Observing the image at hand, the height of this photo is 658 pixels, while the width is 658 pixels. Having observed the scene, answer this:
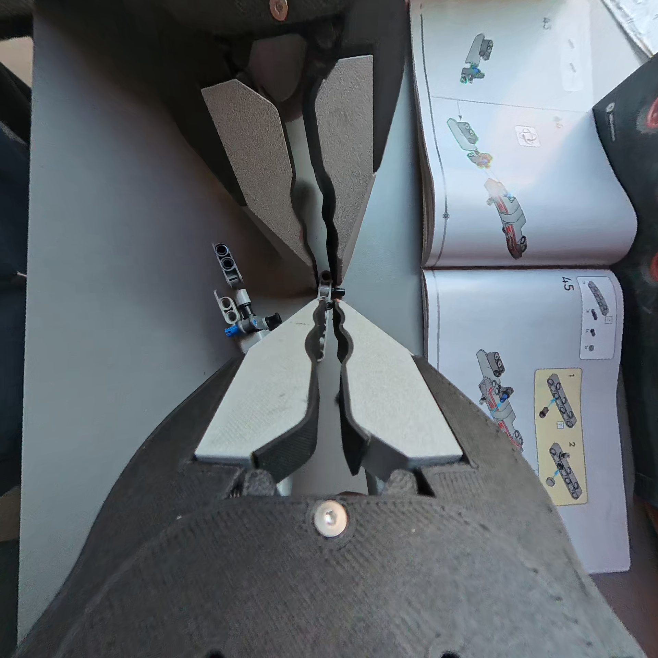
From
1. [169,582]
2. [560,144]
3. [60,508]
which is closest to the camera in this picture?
[169,582]

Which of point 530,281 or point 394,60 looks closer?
point 394,60

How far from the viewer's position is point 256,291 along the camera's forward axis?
173mm

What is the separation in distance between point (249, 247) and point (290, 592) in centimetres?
16.7

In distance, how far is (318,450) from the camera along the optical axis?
170 mm

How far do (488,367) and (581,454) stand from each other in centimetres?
8.4

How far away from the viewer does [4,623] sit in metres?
0.22

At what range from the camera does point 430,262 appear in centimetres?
17.1

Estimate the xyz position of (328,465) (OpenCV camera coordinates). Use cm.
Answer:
(0.0, 8.4, 16.9)

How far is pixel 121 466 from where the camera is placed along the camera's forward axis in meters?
0.16

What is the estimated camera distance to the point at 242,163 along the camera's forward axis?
0.11 m

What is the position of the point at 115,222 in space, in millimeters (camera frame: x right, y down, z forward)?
(-131, -66, 170)

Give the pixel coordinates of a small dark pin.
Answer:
(328,303)

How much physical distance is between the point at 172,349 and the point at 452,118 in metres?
0.23

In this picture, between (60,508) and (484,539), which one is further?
(60,508)

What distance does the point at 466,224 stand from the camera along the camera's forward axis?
0.526ft

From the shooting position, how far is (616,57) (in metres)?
0.20

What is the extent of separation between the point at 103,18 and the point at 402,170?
0.21 metres
